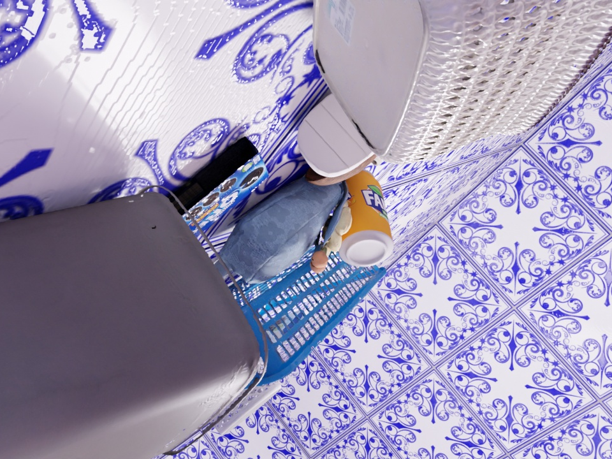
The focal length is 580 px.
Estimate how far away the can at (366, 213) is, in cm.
87.0
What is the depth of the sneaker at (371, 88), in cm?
64.5
